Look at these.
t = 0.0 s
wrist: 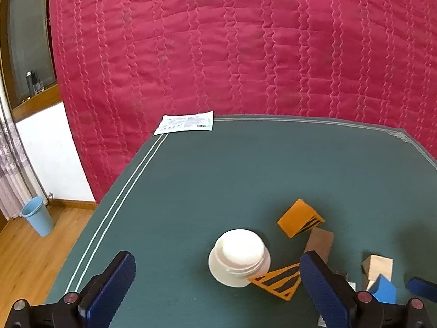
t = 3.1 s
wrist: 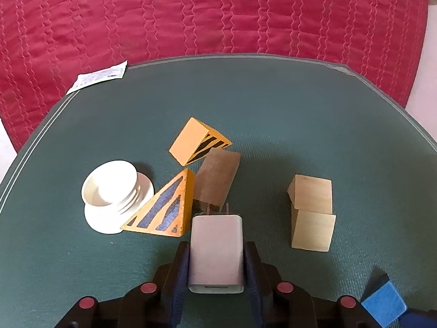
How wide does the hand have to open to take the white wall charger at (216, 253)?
I'd say 29 mm.
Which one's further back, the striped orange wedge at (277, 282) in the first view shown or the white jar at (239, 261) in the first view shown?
My answer is the white jar.
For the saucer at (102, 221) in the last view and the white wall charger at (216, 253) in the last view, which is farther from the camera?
It would be the saucer.
